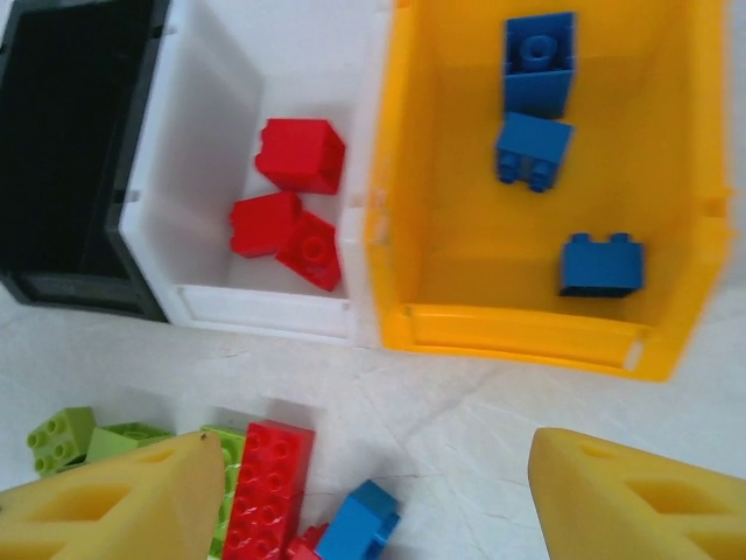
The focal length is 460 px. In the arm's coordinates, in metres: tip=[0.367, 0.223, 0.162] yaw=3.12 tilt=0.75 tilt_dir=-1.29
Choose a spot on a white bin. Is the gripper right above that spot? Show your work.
White bin: pixel (241, 63)
Spot straight below the gripper: (453, 420)
Error right in the image: about -0.111 m
Error up in the image: about 0.210 m
Image right, in the arm's axes = (cos(yaw), sin(yaw)) = (cos(3.12), sin(3.12)) = (-1.000, 0.022)
Image up, in the arm's axes = (-sin(yaw), cos(yaw)) = (-0.022, -1.000)
Move = error right * image right + error up * image up = -0.111 * (-1.000, 0.022) + 0.210 * (-0.022, -1.000) = (0.106, -0.212) m
New position = tip + move = (0.367, 0.223) + (0.106, -0.212) = (0.473, 0.011) m
Distance to move = sqrt(0.106^2 + (-0.212)^2) = 0.237 m
Lined up (within 0.02 m)? 0.237 >= 0.02, so no
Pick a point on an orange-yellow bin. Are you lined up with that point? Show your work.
Orange-yellow bin: pixel (464, 245)
Spot straight below the gripper: (453, 420)
Error right in the image: about 0.012 m
Error up in the image: about 0.088 m
Image right, in the arm's axes = (cos(yaw), sin(yaw)) = (cos(3.12), sin(3.12)) = (-1.000, 0.022)
Image up, in the arm's axes = (-sin(yaw), cos(yaw)) = (-0.022, -1.000)
Move = error right * image right + error up * image up = 0.012 * (-1.000, 0.022) + 0.088 * (-0.022, -1.000) = (-0.014, -0.088) m
New position = tip + move = (0.367, 0.223) + (-0.014, -0.088) = (0.353, 0.135) m
Distance to move = sqrt((-0.014)^2 + (-0.088)^2) = 0.089 m
Lined up (within 0.02 m)? 0.089 >= 0.02, so no
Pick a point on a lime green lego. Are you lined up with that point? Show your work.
Lime green lego: pixel (61, 442)
Spot straight below the gripper: (453, 420)
Error right in the image: about -0.230 m
Error up in the image: about -0.012 m
Image right, in the arm's axes = (cos(yaw), sin(yaw)) = (cos(3.12), sin(3.12)) = (-1.000, 0.022)
Image up, in the arm's axes = (-sin(yaw), cos(yaw)) = (-0.022, -1.000)
Move = error right * image right + error up * image up = -0.230 * (-1.000, 0.022) + (-0.012) * (-0.022, -1.000) = (0.230, 0.007) m
New position = tip + move = (0.367, 0.223) + (0.230, 0.007) = (0.597, 0.230) m
Distance to move = sqrt(0.230^2 + 0.007^2) = 0.230 m
Lined up (within 0.02 m)? 0.230 >= 0.02, so no
